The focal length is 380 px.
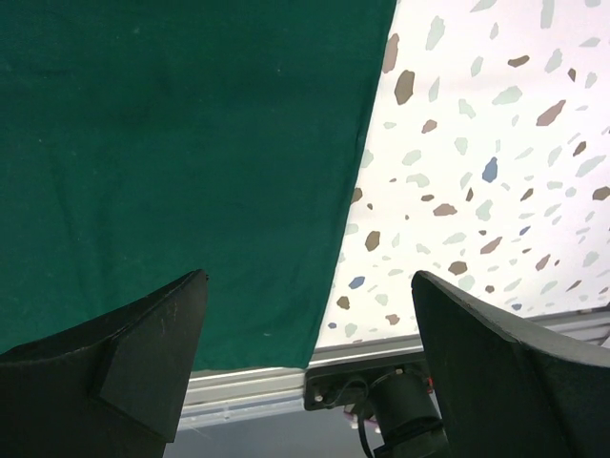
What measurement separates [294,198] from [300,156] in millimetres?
31

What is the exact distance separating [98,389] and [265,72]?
177mm

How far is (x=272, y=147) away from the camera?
23.0 centimetres

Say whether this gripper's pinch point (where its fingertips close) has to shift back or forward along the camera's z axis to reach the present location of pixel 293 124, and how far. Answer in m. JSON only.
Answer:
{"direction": "forward", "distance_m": 0.075}

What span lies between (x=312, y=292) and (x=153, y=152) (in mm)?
164

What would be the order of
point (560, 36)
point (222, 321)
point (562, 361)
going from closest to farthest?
point (562, 361)
point (560, 36)
point (222, 321)

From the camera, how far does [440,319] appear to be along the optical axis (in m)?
0.116

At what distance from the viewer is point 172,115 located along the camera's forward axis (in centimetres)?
20.7

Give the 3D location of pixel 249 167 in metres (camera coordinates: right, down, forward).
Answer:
(-0.040, -0.042, 0.236)

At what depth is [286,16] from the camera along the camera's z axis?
0.620ft

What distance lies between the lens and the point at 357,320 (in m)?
0.359

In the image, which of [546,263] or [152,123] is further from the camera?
[546,263]

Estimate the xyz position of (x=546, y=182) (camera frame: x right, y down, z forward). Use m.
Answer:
(0.189, -0.042, 0.300)

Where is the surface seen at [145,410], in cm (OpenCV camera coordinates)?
(-4.3, 4.5, 9.4)

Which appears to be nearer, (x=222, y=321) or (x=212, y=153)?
(x=212, y=153)

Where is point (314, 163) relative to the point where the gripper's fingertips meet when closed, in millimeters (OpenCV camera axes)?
(2, -64, 94)

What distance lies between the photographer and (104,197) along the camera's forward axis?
22.7 centimetres

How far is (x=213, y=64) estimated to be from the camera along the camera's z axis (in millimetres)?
196

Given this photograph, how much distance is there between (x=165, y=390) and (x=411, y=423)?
12.63 inches

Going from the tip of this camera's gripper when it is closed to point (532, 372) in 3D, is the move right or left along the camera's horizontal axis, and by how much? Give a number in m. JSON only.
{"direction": "right", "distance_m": 0.042}

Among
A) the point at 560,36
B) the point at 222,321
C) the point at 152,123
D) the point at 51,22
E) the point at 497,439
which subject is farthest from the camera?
the point at 222,321

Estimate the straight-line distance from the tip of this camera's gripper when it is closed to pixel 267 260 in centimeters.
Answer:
14.0

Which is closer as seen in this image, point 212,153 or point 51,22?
point 51,22

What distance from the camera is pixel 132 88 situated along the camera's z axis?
0.194 metres

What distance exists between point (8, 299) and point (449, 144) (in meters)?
0.324

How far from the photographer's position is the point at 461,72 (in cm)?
22.9

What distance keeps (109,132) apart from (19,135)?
4.4 cm
